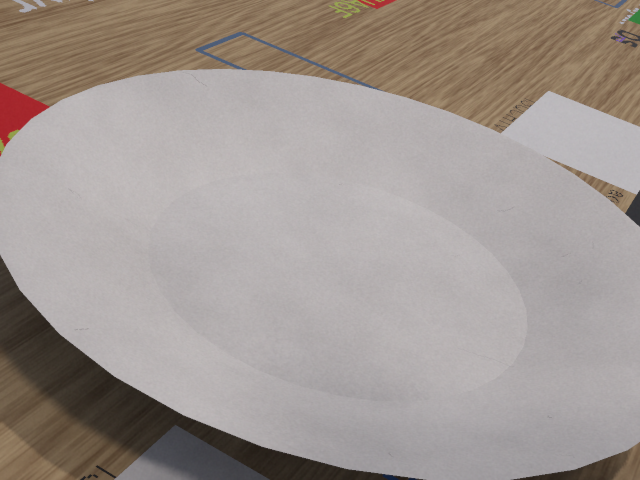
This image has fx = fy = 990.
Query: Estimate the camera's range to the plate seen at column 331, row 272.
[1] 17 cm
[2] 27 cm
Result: [2] 27 cm
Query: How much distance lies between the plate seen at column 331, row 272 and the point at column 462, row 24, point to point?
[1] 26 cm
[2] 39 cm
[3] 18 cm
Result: [1] 26 cm
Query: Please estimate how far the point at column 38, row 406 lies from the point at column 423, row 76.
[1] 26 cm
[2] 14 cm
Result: [1] 26 cm
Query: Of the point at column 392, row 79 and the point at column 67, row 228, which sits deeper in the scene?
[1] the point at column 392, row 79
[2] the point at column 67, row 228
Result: [1] the point at column 392, row 79
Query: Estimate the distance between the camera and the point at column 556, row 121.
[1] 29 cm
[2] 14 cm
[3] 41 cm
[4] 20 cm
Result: [3] 41 cm
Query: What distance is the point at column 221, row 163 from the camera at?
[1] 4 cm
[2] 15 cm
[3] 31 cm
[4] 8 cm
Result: [3] 31 cm
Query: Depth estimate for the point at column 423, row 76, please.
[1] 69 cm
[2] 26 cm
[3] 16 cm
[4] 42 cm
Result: [4] 42 cm
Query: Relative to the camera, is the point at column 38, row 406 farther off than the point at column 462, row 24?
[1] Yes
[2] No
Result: [2] No
